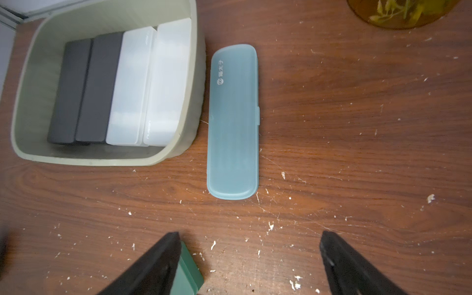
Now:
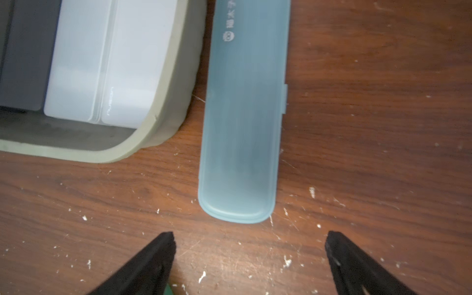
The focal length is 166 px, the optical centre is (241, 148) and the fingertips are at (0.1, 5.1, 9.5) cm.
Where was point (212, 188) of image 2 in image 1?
[216, 178]
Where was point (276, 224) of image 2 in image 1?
[261, 200]
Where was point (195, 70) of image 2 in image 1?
[201, 104]
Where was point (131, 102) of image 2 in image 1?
[162, 129]
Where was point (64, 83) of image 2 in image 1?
[118, 122]
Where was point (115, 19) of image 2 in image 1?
[150, 79]
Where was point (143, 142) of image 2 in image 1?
[171, 151]
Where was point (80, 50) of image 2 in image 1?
[128, 100]
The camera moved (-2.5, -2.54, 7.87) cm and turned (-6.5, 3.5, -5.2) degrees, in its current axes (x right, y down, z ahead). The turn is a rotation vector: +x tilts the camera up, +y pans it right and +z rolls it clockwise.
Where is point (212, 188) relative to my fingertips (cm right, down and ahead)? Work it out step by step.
Same point in image 1: (216, 178)
Lens distortion: small
Without the rotation = (216, 178) rotated by (6.5, -3.5, 5.2) degrees = (204, 156)
Shift in y = 156 - 188 = -32 px
Pixels from centre = 156 - 148 = 8 px
Depth = (focal length * move down - pixels from centre * move ahead) / shift = (166 * (-2.54) - 8 * 7.87) / (-32) = (-421.64 - 62.96) / (-32) = -484.6 / (-32) = 15.1 cm
Right of the camera ≈ -2.7 cm
Down from the camera ≈ 3.4 cm
Offset = (right, down, depth) - fingertips = (-2.7, 3.4, 15.1) - (0.1, 5.1, 9.5) = (-2.8, -1.7, 5.6) cm
Would closing now pinch that exact spot? no
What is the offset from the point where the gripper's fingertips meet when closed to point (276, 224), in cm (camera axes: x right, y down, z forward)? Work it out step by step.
Same point in image 1: (261, 200)
Lens distortion: small
Without the rotation = (261, 200) rotated by (6.5, -3.5, 5.2) degrees = (247, 181)
Shift in y = 181 - 224 = -43 px
Pixels from centre = 181 - 148 = 33 px
Depth = (focal length * move down - pixels from centre * move ahead) / shift = (166 * (-2.54) - 33 * 7.87) / (-43) = (-421.64 - 259.71) / (-43) = -681.35 / (-43) = 15.8 cm
Right of the camera ≈ 3.3 cm
Down from the camera ≈ 6.8 cm
Offset = (right, down, depth) - fingertips = (3.3, 6.8, 15.8) - (0.1, 5.1, 9.5) = (3.2, 1.7, 6.3) cm
Would closing now pinch that exact spot? no
